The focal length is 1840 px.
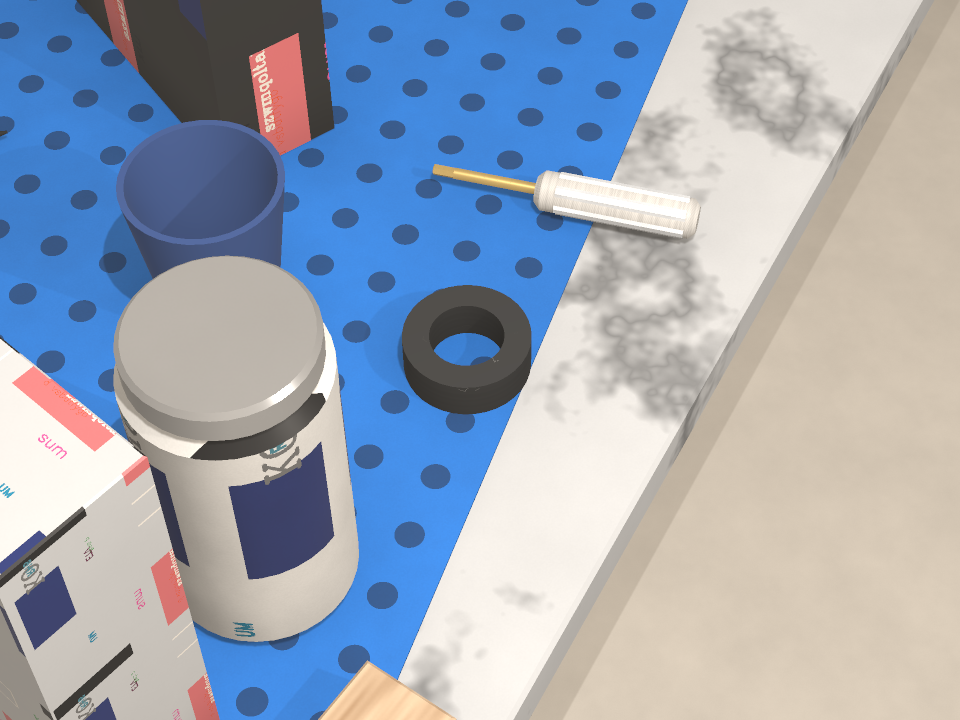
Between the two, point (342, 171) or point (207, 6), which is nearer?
point (207, 6)

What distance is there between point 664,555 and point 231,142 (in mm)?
790

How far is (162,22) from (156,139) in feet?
0.289

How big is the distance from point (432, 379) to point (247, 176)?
11.8 centimetres

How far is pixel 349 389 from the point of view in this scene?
0.785 m

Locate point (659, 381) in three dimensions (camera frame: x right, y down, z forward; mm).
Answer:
(77, 9, 787)

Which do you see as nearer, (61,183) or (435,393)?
(435,393)

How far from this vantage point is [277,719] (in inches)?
27.27

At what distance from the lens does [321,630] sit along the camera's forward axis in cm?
71.5

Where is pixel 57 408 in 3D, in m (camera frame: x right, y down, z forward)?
(-0.126, 0.015, 0.550)

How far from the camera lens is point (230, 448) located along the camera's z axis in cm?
60.6

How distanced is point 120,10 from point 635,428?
12.69 inches

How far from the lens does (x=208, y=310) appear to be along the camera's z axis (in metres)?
0.618

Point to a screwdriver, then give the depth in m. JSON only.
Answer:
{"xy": [598, 200], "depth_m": 0.824}

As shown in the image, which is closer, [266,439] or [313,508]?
[266,439]

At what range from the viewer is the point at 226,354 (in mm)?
607

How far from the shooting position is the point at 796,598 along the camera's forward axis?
1.453 m

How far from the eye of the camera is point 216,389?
599 millimetres
